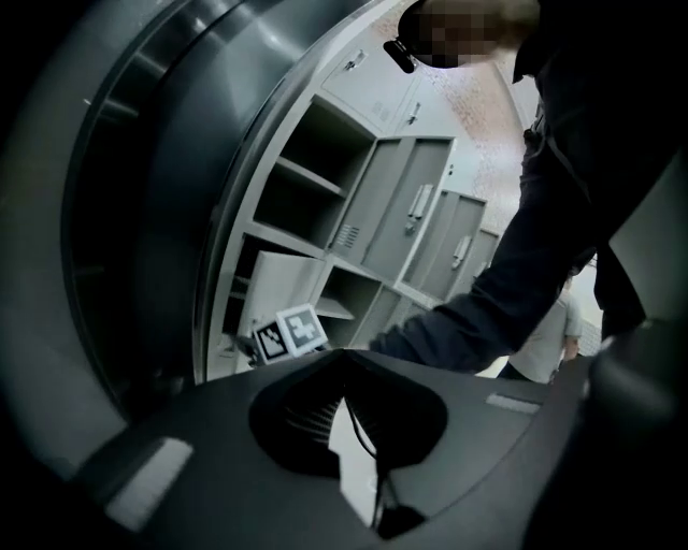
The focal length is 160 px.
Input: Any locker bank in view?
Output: Yes
